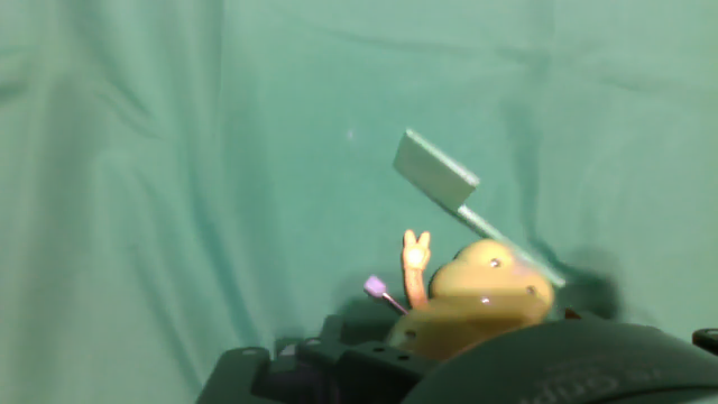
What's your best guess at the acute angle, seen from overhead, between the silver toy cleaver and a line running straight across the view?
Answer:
40 deg.
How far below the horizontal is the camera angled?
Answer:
87 deg.
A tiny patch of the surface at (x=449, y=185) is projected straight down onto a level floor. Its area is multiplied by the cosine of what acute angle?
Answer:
47 deg.
